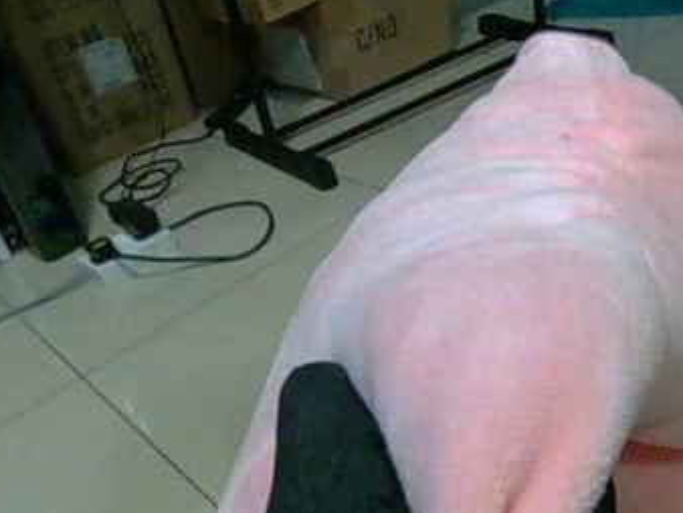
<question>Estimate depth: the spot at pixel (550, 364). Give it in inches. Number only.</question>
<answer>2.4</answer>
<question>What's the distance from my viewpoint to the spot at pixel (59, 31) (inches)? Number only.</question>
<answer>60.6</answer>
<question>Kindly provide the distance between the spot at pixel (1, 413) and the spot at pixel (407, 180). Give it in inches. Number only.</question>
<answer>39.2</answer>
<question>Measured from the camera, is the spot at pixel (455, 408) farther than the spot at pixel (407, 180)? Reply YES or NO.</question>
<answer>NO</answer>
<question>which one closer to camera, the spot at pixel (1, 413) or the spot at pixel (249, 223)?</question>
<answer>spot at pixel (1, 413)</answer>
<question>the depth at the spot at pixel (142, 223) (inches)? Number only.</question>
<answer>48.8</answer>
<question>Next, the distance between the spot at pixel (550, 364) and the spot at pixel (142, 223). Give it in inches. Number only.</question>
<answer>48.0</answer>
